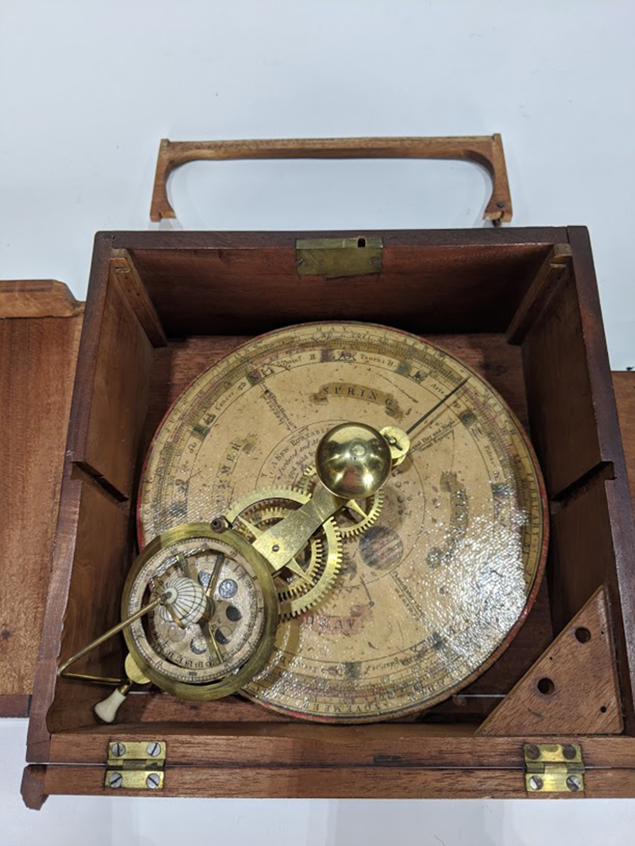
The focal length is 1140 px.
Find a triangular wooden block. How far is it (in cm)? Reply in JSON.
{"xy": [566, 683], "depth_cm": 50.9}
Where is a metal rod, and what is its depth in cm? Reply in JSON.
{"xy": [108, 635], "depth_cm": 51.1}
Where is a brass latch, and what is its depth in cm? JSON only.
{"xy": [339, 255], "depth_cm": 58.3}
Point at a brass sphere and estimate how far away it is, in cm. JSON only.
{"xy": [353, 460], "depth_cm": 54.7}
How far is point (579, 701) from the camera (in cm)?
50.5
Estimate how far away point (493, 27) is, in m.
0.74
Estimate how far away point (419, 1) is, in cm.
74.8
